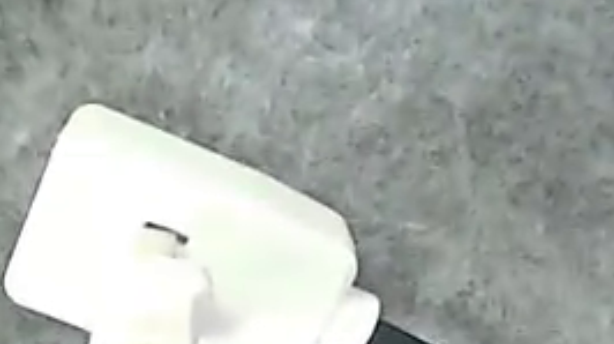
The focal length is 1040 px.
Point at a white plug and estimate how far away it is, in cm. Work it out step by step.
Pixel: (282, 303)
Opposite edges: (36, 196), (375, 325)
Size in pixels = √((375 − 36)² + (325 − 196)²) = 363 px
Real size ≈ 5.9 cm
Depth = focal length × real size / size in pixels = 1040 × 5.9 / 363 = 16.9 cm
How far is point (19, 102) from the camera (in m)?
0.167
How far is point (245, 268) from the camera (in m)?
0.155
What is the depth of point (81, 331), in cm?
18.2
